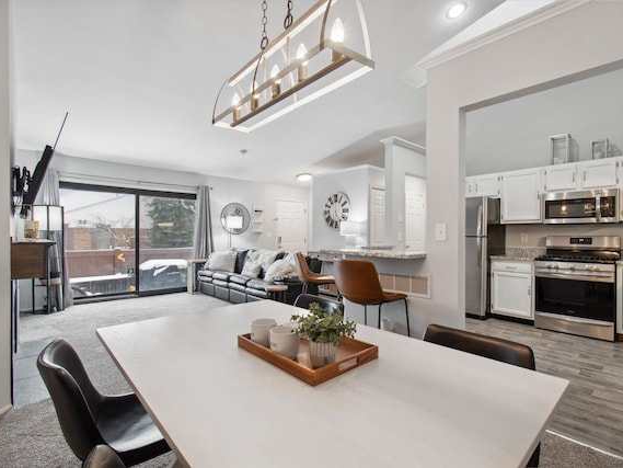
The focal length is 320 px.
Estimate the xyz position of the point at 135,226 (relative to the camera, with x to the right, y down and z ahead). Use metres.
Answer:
(-3.24, -0.14, 6.05)

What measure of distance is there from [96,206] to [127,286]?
1515 mm

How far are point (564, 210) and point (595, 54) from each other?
9.20 ft

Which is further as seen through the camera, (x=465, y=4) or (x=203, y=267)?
(x=203, y=267)

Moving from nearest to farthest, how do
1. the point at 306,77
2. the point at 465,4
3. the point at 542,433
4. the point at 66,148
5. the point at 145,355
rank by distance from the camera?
the point at 542,433 → the point at 145,355 → the point at 306,77 → the point at 465,4 → the point at 66,148

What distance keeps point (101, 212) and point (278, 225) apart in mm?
3617

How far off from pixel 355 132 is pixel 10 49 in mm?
4322

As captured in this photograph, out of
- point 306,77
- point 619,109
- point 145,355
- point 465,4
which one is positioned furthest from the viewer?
point 619,109

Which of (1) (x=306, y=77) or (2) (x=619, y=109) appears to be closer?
(1) (x=306, y=77)

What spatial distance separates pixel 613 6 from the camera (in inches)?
67.3

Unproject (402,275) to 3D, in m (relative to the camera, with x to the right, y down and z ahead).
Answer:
(0.80, 0.37, 2.77)

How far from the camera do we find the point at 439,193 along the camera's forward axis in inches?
97.8

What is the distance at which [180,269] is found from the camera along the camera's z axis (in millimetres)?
6624

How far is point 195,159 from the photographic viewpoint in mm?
5957

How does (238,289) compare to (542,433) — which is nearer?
(542,433)

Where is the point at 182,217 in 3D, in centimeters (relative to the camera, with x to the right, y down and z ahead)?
(-261, -33, 663)

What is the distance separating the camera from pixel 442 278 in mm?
2480

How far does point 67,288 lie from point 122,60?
375 centimetres

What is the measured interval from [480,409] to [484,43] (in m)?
2.45

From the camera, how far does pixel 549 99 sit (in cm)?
444

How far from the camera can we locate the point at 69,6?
268cm

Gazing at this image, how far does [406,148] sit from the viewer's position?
5.60 meters

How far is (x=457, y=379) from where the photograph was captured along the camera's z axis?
1.02 meters
